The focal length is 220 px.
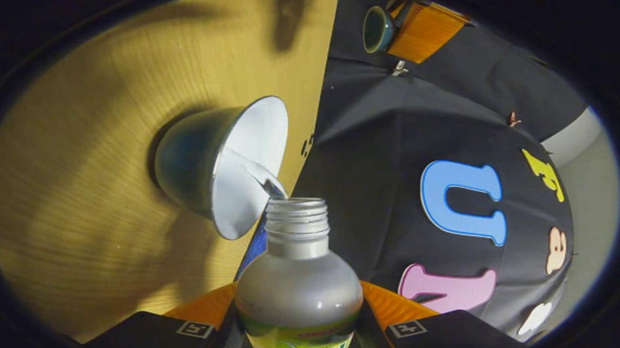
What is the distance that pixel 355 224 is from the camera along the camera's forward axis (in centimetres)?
49.3

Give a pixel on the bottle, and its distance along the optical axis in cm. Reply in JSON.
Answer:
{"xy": [299, 290], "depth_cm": 7.8}

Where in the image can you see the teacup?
(218,163)

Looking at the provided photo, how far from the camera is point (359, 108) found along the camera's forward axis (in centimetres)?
55.6

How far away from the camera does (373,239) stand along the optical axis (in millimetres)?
462

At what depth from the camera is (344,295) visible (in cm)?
8.3

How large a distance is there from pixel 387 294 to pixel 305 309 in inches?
2.22

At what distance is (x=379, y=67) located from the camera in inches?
20.31

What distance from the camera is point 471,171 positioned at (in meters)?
0.46

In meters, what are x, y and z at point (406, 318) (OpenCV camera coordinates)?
(0.048, 0.075, 0.072)

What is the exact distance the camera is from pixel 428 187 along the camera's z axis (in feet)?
1.61

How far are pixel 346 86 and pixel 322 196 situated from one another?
14.20 inches

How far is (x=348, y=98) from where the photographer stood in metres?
0.57

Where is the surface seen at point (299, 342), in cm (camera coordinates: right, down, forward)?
(-0.4, 8.8, 6.9)

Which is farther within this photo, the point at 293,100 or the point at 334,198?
the point at 334,198

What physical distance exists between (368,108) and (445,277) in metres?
0.52

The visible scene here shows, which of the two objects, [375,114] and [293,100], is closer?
[293,100]

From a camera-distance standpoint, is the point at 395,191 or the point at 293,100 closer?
the point at 293,100

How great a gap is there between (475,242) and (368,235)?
12.10 inches
